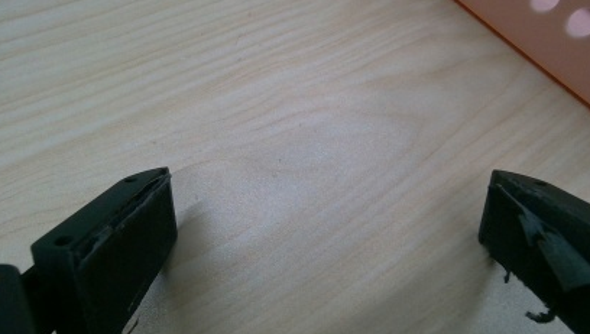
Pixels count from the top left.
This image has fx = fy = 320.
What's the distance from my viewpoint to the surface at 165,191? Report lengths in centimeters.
8.2 cm
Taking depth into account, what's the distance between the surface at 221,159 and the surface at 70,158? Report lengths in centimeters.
5.5 cm
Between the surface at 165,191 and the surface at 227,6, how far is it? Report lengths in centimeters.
10.4 cm
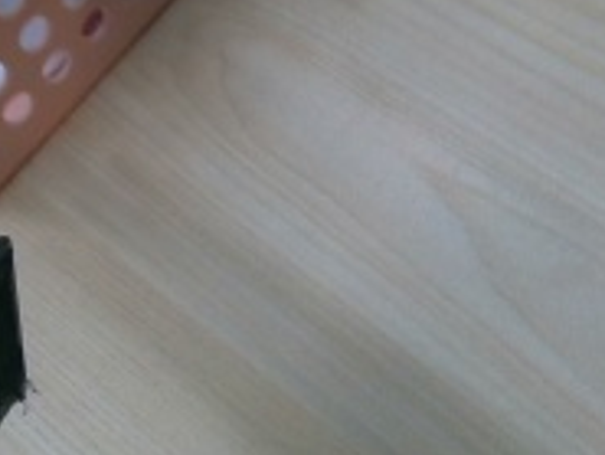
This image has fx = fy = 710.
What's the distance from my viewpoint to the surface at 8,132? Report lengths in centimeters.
18.2 cm
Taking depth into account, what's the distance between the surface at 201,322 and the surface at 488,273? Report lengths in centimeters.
7.5 cm
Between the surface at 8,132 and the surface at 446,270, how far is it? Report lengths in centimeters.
11.9 cm
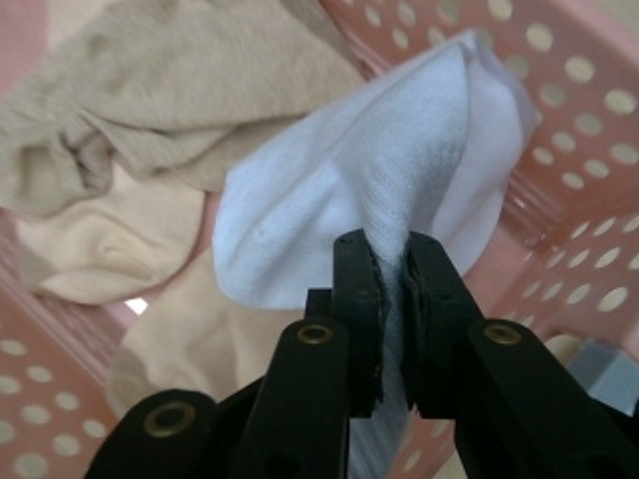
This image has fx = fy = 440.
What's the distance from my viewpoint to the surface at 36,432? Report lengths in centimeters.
14.8 cm
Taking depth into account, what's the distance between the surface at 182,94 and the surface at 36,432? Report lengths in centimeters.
13.0 cm
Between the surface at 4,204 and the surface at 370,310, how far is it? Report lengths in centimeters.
18.3 cm
